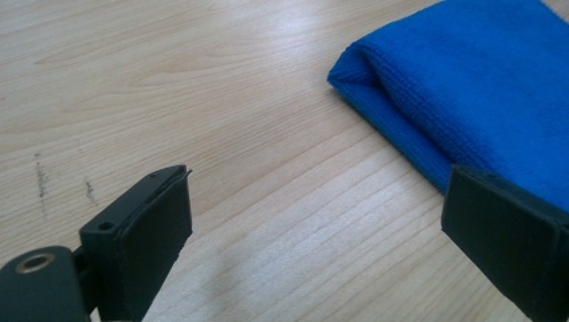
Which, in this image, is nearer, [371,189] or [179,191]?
[179,191]

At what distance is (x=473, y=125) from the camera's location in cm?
13.5

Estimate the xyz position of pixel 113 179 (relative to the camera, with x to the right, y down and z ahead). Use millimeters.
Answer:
(-88, 9, 149)

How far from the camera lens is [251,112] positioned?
6.82 inches

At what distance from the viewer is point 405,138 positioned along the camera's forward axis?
0.151 meters

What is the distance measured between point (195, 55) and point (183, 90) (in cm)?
3.3

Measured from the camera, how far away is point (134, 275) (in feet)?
0.208

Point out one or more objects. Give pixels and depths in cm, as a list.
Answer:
- cloth (470,94): 14.6 cm

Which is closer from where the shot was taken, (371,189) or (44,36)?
(371,189)

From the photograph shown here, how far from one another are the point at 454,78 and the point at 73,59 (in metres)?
0.239

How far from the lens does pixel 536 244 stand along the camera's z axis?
62 millimetres

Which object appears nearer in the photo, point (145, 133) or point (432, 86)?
point (432, 86)

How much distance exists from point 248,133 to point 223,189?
37 millimetres

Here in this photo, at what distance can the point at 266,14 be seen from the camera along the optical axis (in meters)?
0.226

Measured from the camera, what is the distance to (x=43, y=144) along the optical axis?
160 mm

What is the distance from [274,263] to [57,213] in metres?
0.107

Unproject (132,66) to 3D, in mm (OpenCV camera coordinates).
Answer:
(-102, -63, 194)

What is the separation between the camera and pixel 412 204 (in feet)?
0.466
